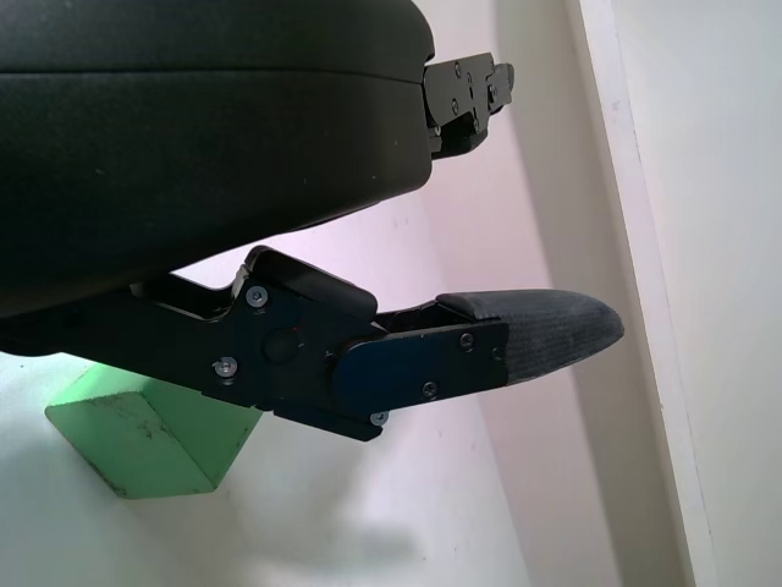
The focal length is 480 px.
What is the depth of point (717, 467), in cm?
53.3
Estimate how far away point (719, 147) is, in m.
0.465
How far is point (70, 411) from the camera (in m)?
0.147
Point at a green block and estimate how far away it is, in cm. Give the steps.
Location: (153, 437)
Edge pixels: (45, 410), (230, 465)
Size in pixels = √((230 − 45)² + (465 − 410)²) = 193 px
Actual size ≈ 6.0 cm
Distance from the camera = focal length × actual size ÷ size in pixels = 480 × 6.0 ÷ 193 = 14.9 cm
